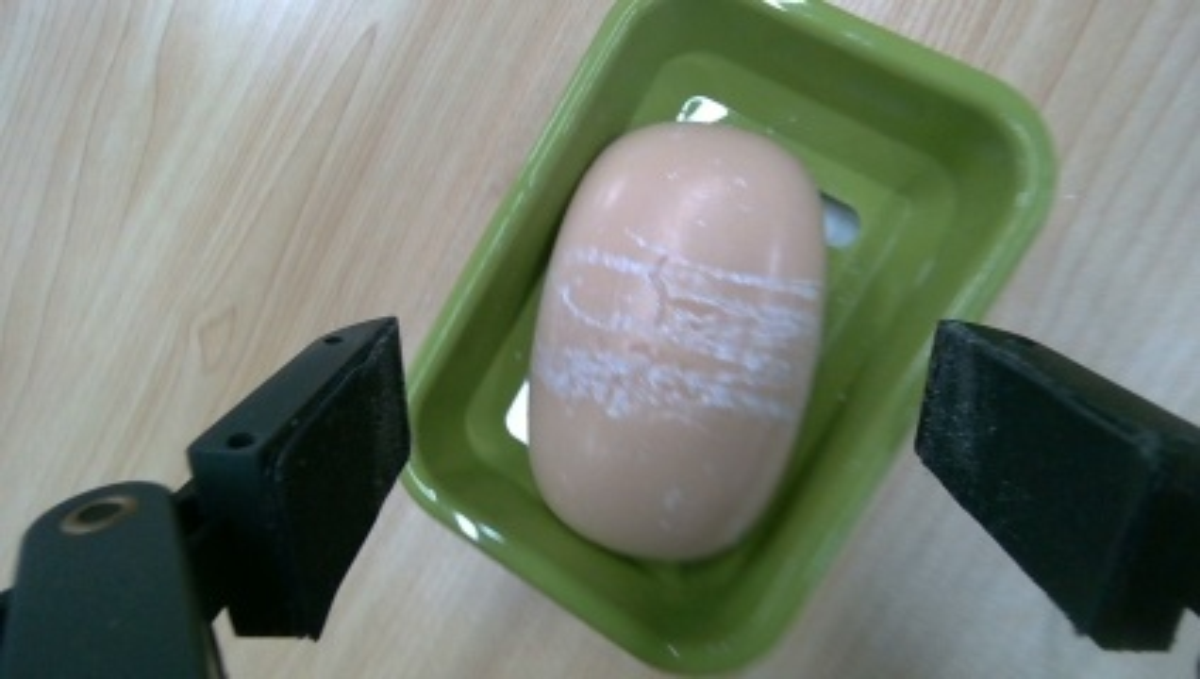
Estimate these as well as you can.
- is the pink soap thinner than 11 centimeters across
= yes
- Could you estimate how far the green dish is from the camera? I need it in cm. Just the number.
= 11.3
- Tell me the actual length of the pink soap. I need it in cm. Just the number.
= 8.7
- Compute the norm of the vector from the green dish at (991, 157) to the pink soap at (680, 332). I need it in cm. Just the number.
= 6.6
